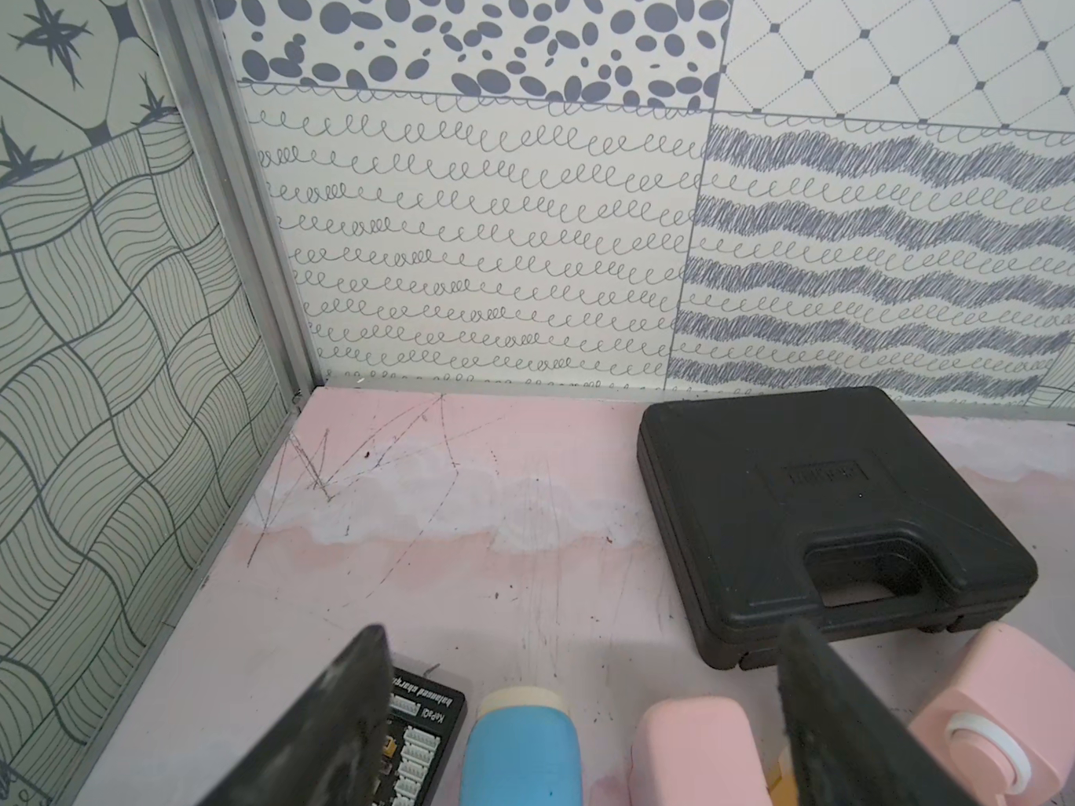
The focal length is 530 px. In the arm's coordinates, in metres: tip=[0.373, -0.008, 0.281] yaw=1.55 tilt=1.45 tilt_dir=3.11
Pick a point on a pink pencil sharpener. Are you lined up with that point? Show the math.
Pink pencil sharpener: at (1006, 724)
Spot straight below the gripper: below the image
Gap right in the image: about 0.218 m
Gap up in the image: about 0.070 m
Image right, in the arm's axes = (cos(yaw), sin(yaw)) = (cos(1.55), sin(1.55)) = (0.021, 1.000)
Image up, in the arm's axes = (-sin(yaw), cos(yaw)) = (-1.000, 0.021)
Move = gap right * image right + gap up * image up = 0.218 * (0.021, 1.000) + 0.070 * (-1.000, 0.021) = (-0.065, 0.219) m
New position = tip + move = (0.373, -0.008) + (-0.065, 0.219) = (0.308, 0.211) m
Length of the move = sqrt((-0.065)^2 + 0.219^2) = 0.228 m
Lined up (within 0.02 m)? 0.228 >= 0.02, so no
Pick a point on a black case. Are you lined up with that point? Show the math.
Black case: at (802, 489)
Spot straight below the gripper: below the image
Gap right in the image: about 0.168 m
Gap up in the image: about 0.218 m
Image right, in the arm's axes = (cos(yaw), sin(yaw)) = (cos(1.55), sin(1.55)) = (0.021, 1.000)
Image up, in the arm's axes = (-sin(yaw), cos(yaw)) = (-1.000, 0.021)
Move = gap right * image right + gap up * image up = 0.168 * (0.021, 1.000) + 0.218 * (-1.000, 0.021) = (-0.214, 0.173) m
New position = tip + move = (0.373, -0.008) + (-0.214, 0.173) = (0.159, 0.165) m
Length of the move = sqrt((-0.214)^2 + 0.173^2) = 0.275 m
Lined up (within 0.02 m)? 0.275 >= 0.02, so no
